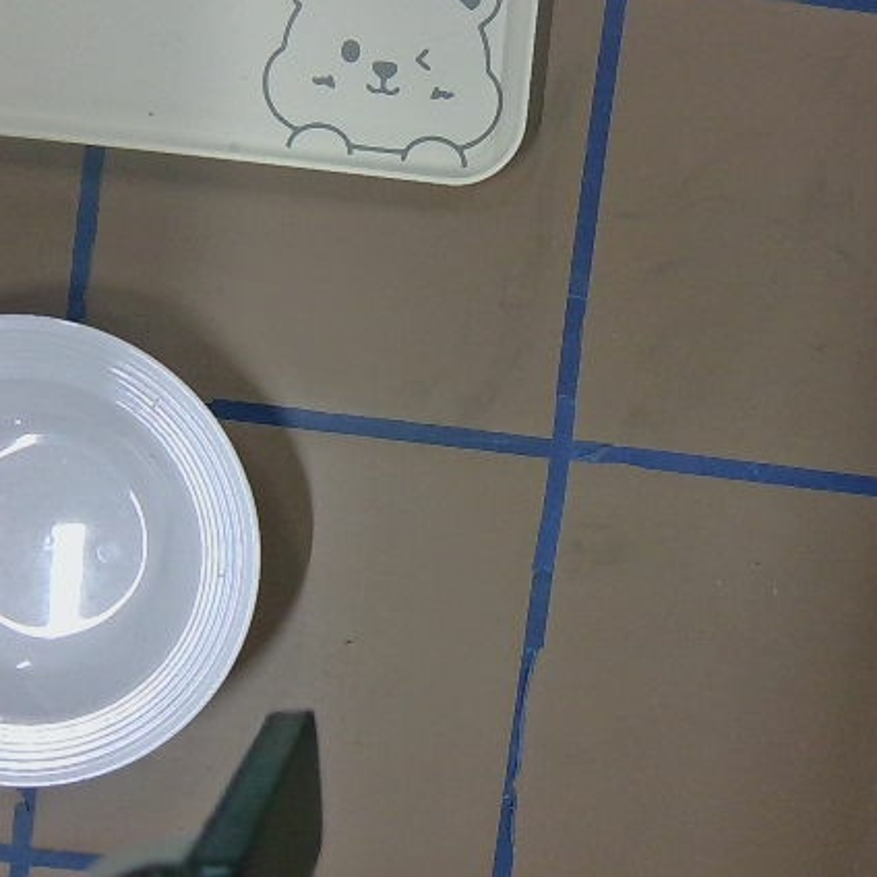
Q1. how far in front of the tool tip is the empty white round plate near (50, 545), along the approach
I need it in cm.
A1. 31.1

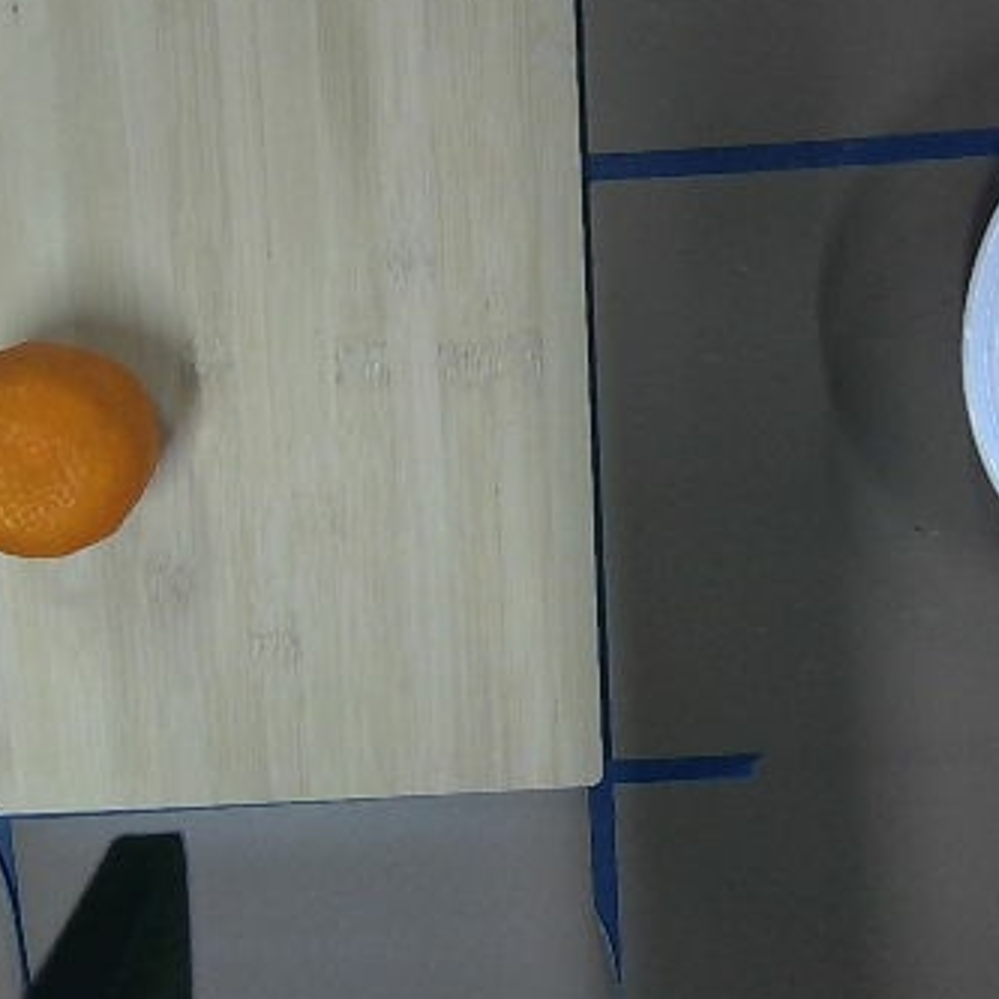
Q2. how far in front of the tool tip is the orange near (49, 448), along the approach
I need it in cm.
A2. 28.9

